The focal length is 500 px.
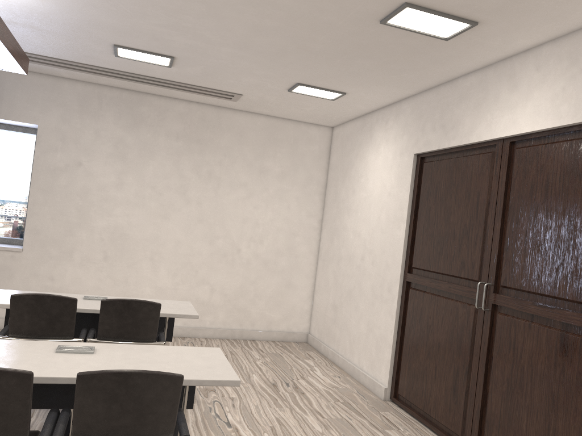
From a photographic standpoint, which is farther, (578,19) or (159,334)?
(159,334)

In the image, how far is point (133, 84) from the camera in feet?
18.9

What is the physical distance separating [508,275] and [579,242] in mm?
602

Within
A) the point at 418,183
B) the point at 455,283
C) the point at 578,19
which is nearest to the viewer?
the point at 578,19

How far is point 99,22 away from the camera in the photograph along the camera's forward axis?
394 centimetres

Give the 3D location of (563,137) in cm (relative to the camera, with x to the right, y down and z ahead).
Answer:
(173, -51, 320)

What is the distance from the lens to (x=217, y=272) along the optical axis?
6412mm

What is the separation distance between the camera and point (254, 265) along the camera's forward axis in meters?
6.56

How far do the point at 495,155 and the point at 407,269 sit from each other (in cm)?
142

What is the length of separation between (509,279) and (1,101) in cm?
549

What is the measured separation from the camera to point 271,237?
662 centimetres

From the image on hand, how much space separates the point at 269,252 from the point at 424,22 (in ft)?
13.0

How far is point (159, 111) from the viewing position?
6.15 m

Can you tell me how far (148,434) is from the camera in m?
1.92

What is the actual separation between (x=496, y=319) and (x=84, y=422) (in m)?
2.81

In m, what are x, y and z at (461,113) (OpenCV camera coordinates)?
(1.40, -0.86, 4.14)

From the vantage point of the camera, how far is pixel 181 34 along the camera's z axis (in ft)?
13.1

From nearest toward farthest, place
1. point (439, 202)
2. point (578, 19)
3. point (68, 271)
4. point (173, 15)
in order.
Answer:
point (578, 19) < point (173, 15) < point (439, 202) < point (68, 271)

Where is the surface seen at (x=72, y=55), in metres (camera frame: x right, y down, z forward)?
(-2.13, -1.58, 4.91)

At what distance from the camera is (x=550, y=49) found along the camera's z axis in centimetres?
330

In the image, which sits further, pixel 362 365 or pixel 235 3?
pixel 362 365

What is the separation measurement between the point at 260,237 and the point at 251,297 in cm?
80

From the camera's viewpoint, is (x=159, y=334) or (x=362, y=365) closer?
(x=159, y=334)
